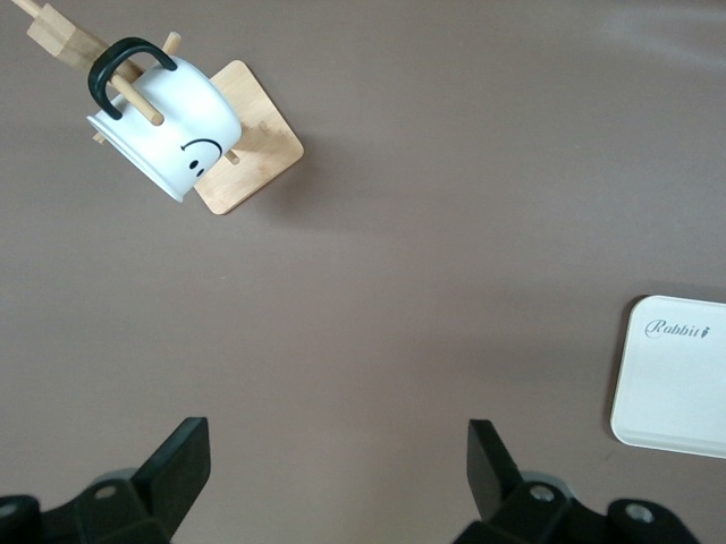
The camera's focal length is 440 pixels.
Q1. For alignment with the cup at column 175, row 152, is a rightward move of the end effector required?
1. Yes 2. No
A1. 2.

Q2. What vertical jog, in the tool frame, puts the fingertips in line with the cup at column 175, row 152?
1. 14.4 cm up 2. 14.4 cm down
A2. 1.

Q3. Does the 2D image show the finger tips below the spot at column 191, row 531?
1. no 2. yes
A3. 1.

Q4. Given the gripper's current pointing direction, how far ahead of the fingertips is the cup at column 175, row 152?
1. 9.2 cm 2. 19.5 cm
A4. 2.

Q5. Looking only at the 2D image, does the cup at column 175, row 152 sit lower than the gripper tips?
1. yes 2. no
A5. 2.

